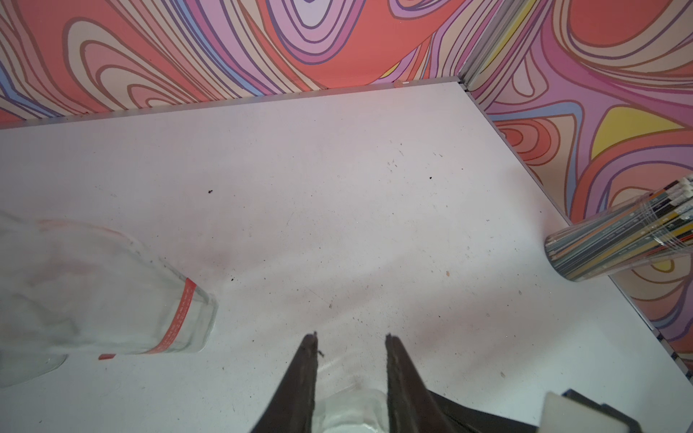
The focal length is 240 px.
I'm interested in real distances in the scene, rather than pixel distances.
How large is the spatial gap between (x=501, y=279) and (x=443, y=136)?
0.935ft

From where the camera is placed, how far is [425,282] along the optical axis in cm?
35.7

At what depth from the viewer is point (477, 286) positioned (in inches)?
14.73

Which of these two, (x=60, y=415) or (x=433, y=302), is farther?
(x=433, y=302)

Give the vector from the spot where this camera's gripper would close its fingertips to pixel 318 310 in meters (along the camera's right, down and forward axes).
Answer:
(-0.038, 0.066, 0.213)

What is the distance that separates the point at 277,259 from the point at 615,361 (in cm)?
53.0

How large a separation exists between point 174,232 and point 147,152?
0.131m

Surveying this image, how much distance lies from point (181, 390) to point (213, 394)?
0.100 feet

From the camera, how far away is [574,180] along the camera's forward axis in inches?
20.71

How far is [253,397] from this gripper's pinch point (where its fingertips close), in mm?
231

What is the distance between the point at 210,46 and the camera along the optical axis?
0.376 meters

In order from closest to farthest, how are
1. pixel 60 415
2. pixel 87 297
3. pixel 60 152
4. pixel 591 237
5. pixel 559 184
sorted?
pixel 87 297 < pixel 60 415 < pixel 60 152 < pixel 591 237 < pixel 559 184

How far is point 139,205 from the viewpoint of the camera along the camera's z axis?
0.315 metres

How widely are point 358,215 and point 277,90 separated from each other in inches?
11.55

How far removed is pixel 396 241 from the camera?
378mm

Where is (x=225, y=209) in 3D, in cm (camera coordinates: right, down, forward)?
(-17.1, -0.4, 33.9)

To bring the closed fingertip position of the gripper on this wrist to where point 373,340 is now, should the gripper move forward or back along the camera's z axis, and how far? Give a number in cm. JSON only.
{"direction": "forward", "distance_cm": 21.1}

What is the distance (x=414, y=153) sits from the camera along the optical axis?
0.474 metres

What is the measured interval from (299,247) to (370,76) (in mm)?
412

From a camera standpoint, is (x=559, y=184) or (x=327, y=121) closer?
(x=327, y=121)

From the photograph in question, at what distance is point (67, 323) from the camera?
10.3 centimetres

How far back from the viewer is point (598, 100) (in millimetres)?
461

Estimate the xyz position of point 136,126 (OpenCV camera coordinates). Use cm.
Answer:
(-31.6, -12.1, 36.2)

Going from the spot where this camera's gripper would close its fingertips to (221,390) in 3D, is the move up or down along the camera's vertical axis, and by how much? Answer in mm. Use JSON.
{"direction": "down", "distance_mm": 123}

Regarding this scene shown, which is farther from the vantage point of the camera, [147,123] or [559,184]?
[559,184]

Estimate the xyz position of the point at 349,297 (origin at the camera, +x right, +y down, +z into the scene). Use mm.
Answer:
(2, 107, 324)

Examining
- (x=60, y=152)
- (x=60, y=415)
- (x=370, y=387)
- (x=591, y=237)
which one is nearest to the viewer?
(x=370, y=387)
